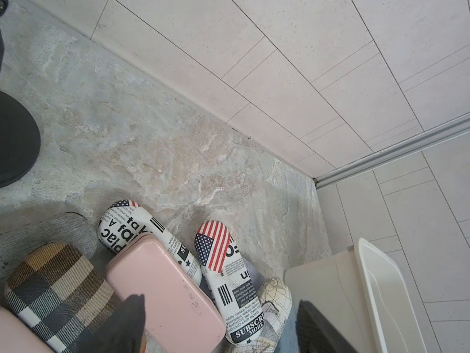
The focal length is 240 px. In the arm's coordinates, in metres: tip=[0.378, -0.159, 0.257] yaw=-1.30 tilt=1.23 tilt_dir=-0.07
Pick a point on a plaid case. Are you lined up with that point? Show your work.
Plaid case: at (58, 294)
Where the gripper would land if lowered vertically: (69, 328)
Gap right in the image ≈ -0.017 m
Gap up in the image ≈ 0.021 m
Image right, in the arm's axes = (cos(yaw), sin(yaw)) = (cos(-1.30), sin(-1.30)) = (0.267, -0.964)
Image up, in the arm's axes = (-sin(yaw), cos(yaw)) = (0.964, 0.267)
Move = gap right · image right + gap up · image up = -0.017 · (0.267, -0.964) + 0.021 · (0.964, 0.267) = (0.016, 0.022) m
New position = tip + move = (0.378, -0.159) + (0.016, 0.022) = (0.394, -0.137) m
Distance to move = √(0.016² + 0.022²) = 0.027 m
Lined up (within 0.02 m)? 0.027 ≥ 0.02, so no
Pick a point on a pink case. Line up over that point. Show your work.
Pink case: at (185, 323)
Where the gripper would land if lowered vertically: (69, 328)
Gap right in the image ≈ 0.128 m
Gap up in the image ≈ 0.010 m
Image right, in the arm's axes = (cos(yaw), sin(yaw)) = (cos(-1.30), sin(-1.30)) = (0.267, -0.964)
Image up, in the arm's axes = (-sin(yaw), cos(yaw)) = (0.964, 0.267)
Move = gap right · image right + gap up · image up = 0.128 · (0.267, -0.964) + 0.010 · (0.964, 0.267) = (0.044, -0.121) m
New position = tip + move = (0.378, -0.159) + (0.044, -0.121) = (0.422, -0.280) m
Distance to move = √(0.044² + (-0.121)²) = 0.129 m
Lined up before moving (within 0.02 m)? 0.129 ≥ 0.02, so no
